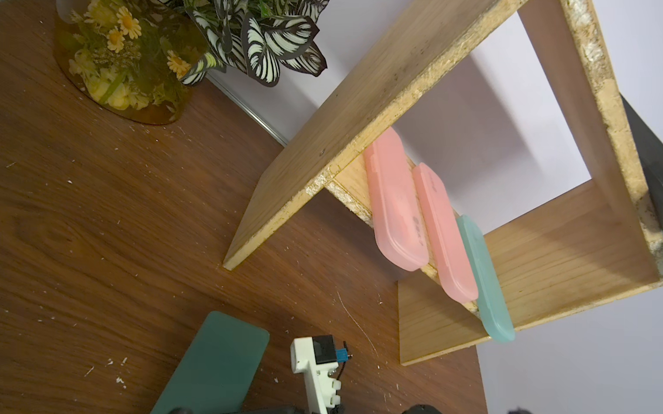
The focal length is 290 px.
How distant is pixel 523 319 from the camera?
41.3cm

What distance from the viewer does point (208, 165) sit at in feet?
1.599

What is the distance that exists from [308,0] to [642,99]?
0.592 m

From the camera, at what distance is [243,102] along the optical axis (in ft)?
2.048

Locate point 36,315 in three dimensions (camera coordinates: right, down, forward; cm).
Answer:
(-25.7, 9.1, 27.4)

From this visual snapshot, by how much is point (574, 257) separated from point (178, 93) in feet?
2.008

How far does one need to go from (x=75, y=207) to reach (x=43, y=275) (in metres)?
0.076

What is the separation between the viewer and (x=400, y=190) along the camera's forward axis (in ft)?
1.135

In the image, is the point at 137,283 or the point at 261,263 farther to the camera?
the point at 261,263

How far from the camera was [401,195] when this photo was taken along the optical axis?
34.1 cm

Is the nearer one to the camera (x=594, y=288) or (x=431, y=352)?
(x=594, y=288)

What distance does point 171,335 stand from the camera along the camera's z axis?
0.329 m

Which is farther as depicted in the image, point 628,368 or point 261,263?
point 628,368

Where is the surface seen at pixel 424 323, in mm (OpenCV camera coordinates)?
(191, 222, 559)

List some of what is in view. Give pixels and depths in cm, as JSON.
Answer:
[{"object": "shelf", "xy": [595, 79], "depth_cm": 20.9}]

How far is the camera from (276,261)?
18.84 inches

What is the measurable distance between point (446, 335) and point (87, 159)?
1.891 feet

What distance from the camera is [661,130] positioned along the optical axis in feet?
1.702
